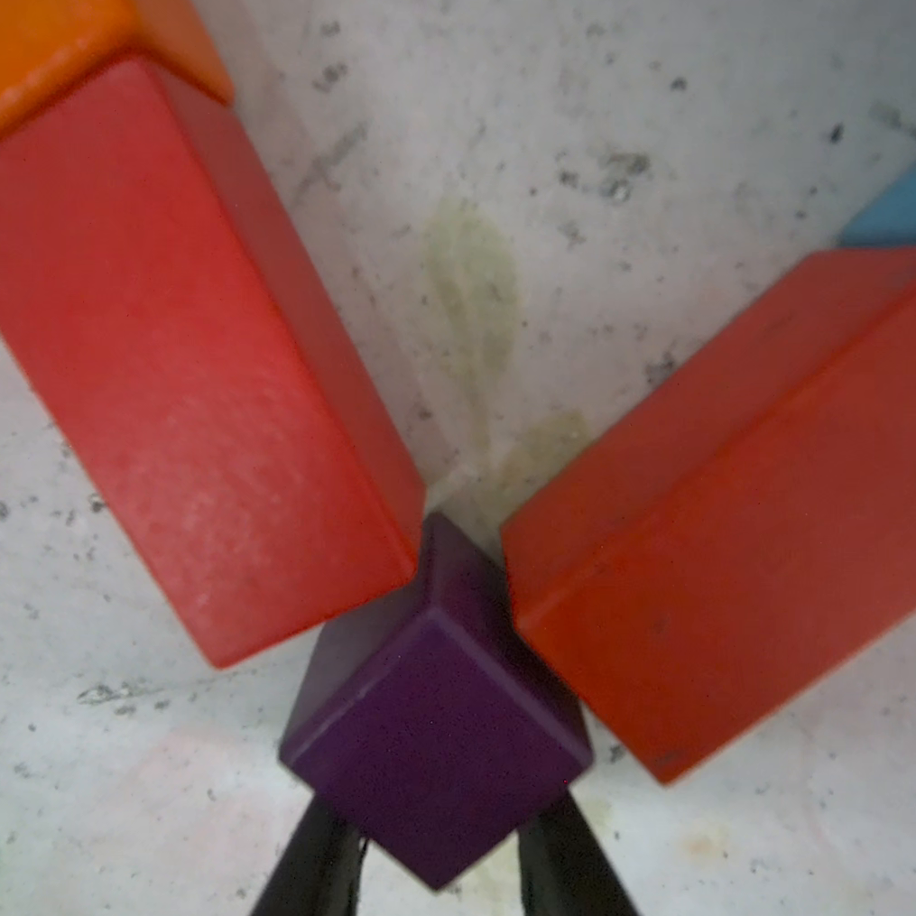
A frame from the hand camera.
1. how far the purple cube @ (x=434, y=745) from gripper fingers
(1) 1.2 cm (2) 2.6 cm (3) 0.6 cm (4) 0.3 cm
(2)
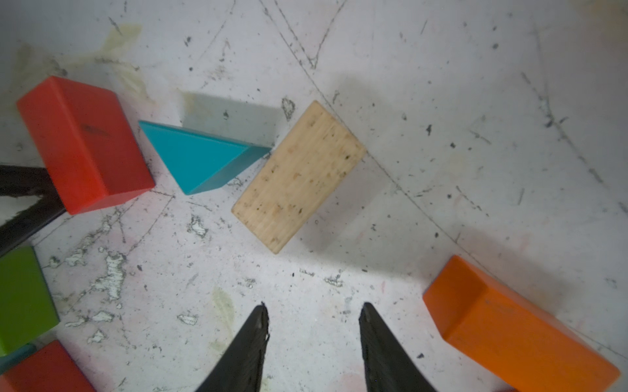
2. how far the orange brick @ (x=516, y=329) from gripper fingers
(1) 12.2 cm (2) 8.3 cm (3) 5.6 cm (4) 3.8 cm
(2)
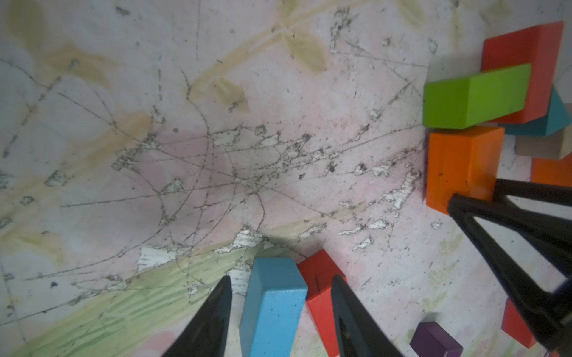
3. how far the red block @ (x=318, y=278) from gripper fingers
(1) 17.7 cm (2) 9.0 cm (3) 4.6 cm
(3)
